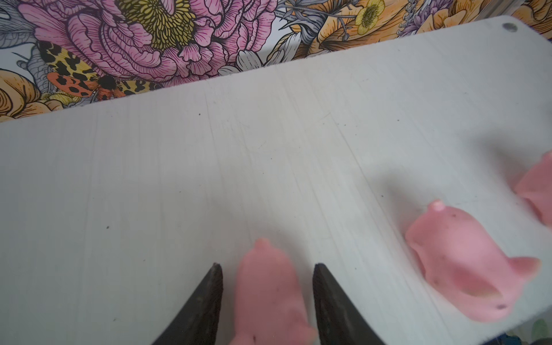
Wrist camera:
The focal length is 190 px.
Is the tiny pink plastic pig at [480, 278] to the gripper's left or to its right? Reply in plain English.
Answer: In this image, the tiny pink plastic pig at [480, 278] sits on the gripper's right.
